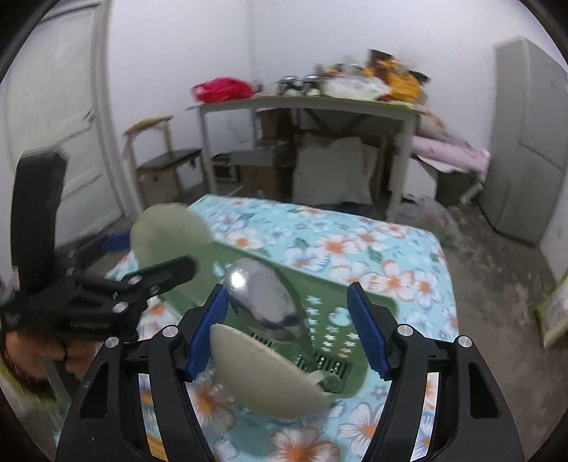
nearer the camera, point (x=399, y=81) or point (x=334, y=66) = point (x=399, y=81)
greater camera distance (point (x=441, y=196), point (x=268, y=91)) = point (x=441, y=196)
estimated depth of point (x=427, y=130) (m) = 1.38
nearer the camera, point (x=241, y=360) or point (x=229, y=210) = point (x=241, y=360)
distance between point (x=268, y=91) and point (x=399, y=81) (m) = 0.93
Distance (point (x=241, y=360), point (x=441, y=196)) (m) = 1.89
